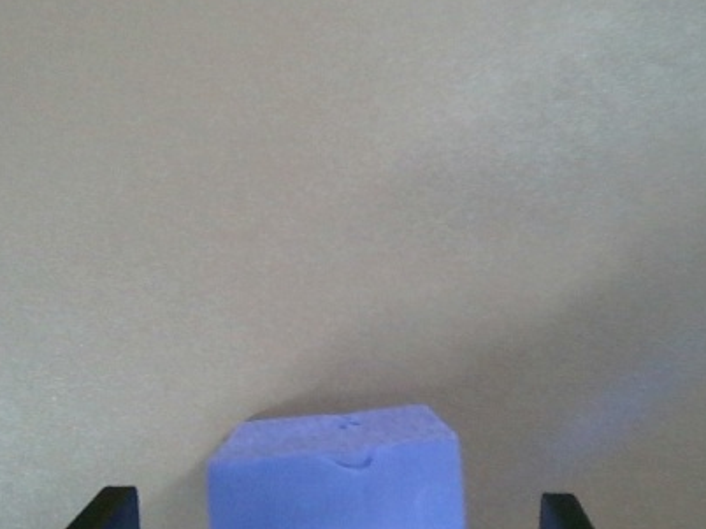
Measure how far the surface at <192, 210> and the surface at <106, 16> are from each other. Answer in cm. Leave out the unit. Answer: 7
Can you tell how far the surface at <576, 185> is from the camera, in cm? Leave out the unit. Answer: 22
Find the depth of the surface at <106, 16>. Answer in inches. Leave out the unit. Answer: 9
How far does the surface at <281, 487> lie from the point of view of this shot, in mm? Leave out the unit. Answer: 155
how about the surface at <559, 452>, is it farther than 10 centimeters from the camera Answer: Yes.
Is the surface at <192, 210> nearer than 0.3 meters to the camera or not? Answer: Yes.
